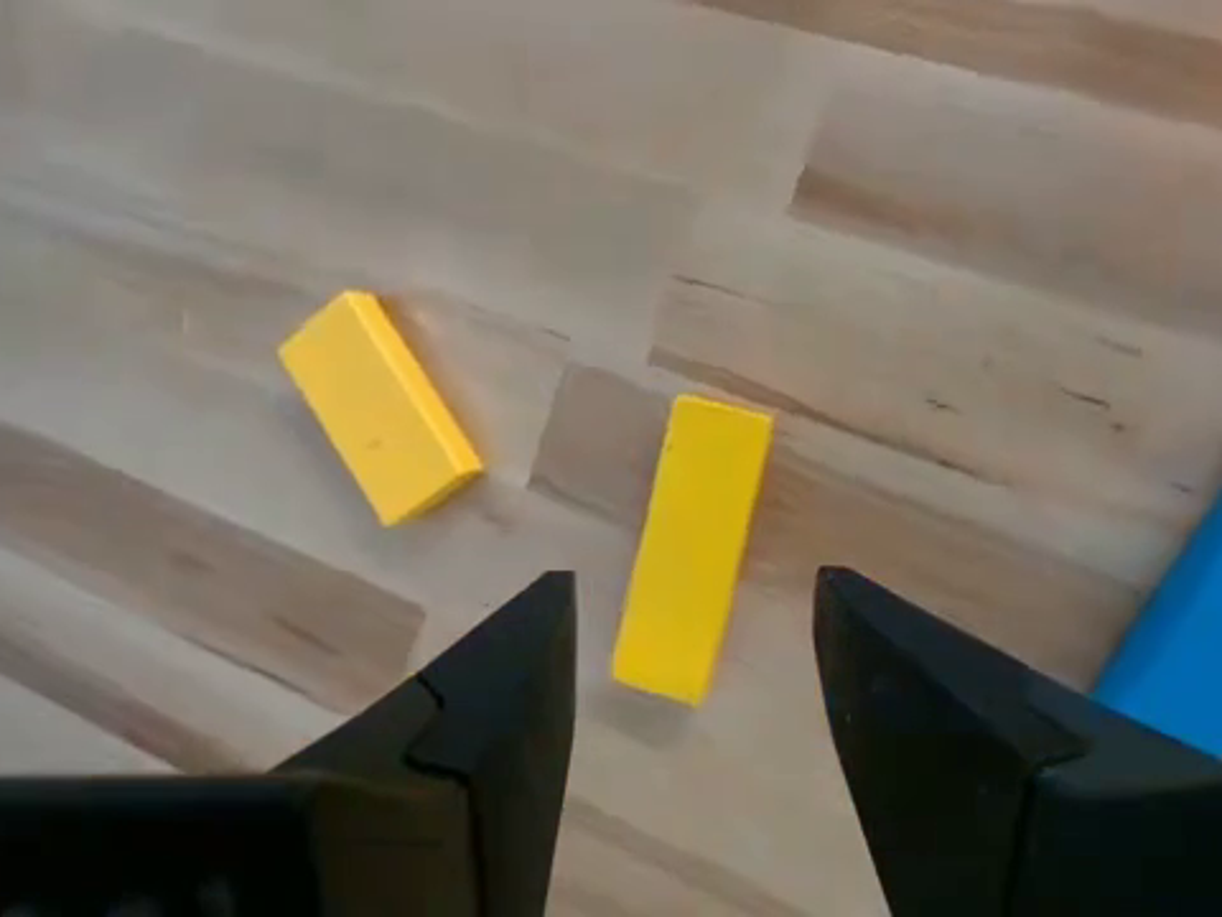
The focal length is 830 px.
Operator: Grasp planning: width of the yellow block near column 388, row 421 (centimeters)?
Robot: 3 cm
